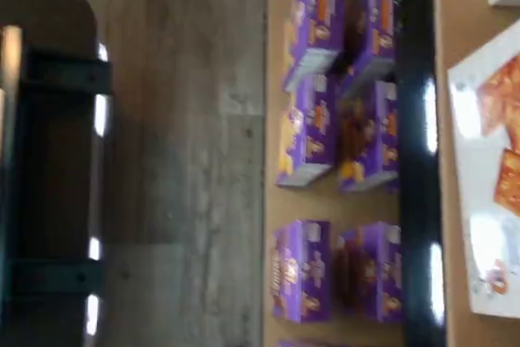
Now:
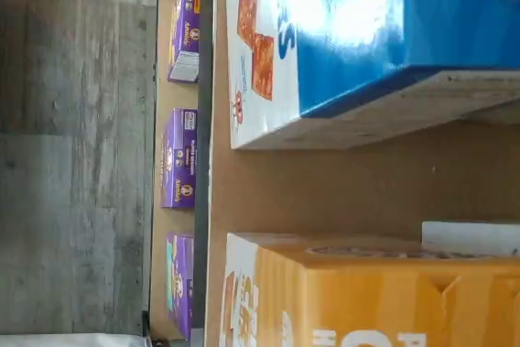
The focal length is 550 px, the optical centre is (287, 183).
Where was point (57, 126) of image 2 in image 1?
[168, 235]
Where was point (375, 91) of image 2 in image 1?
out of view
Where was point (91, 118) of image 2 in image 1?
[200, 225]
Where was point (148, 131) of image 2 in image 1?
[254, 236]
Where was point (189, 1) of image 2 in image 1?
[311, 116]
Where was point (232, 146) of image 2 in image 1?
[475, 311]
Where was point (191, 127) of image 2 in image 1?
[317, 239]
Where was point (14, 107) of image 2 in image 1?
[129, 217]
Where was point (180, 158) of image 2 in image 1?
[307, 271]
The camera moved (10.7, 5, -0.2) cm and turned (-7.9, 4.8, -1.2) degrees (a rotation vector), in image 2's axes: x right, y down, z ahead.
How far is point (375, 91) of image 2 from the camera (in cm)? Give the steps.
Match in image 1: out of view, so can't triangulate
Depth ≈ 14.9 cm
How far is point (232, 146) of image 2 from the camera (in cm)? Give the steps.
Match in image 1: (475, 311)
Lens distortion: small
Without the rotation = (475, 311) rotated by (7.9, -4.8, 1.2) degrees = (419, 234)
Shift in x = 419 - 232 = 187 px
Pixels from centre = 419 - 287 = 132 px
Depth = (focal length × move right - pixels from centre × move ahead) / shift = (550 × 10.7 - 132 × (-0.2)) / 187 = (5885 - (-26.4)) / 187 = 5911.4 / 187 = 31.6 cm
